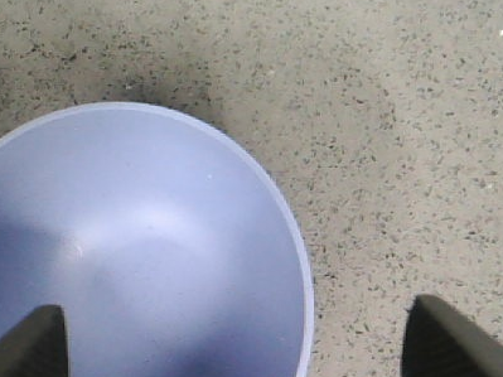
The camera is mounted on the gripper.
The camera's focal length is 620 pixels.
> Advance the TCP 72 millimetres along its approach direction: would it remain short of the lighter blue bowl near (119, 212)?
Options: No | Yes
Yes
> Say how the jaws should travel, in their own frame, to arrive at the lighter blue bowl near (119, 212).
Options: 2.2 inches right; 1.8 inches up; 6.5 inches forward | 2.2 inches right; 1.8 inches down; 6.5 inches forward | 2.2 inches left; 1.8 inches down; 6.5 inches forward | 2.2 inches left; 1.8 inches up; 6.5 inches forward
2.2 inches left; 1.8 inches down; 6.5 inches forward
